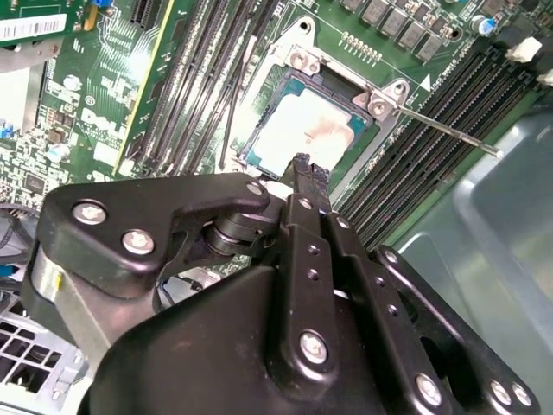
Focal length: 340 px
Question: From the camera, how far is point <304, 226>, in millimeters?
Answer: Approximately 106 mm.

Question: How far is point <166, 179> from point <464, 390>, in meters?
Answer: Approximately 0.093 m.

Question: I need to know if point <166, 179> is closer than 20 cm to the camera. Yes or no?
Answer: Yes.

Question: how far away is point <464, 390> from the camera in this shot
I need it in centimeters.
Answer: Approximately 8.3 cm.

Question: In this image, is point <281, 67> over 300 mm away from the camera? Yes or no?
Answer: No.

